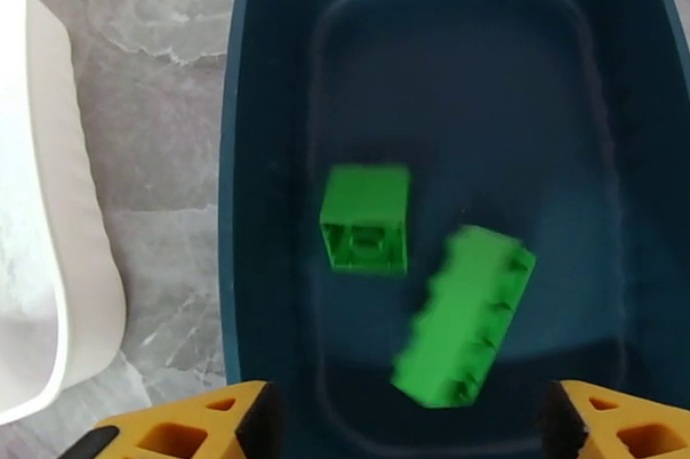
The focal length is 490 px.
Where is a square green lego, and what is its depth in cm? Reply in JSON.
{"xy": [367, 219], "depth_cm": 17.0}
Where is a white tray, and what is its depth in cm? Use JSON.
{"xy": [18, 252], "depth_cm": 20.9}
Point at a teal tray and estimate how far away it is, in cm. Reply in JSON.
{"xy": [281, 104], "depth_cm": 18.8}
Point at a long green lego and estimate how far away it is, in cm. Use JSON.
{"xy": [464, 316], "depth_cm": 16.2}
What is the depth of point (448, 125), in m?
0.210
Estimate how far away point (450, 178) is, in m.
0.205
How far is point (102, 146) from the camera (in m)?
0.221
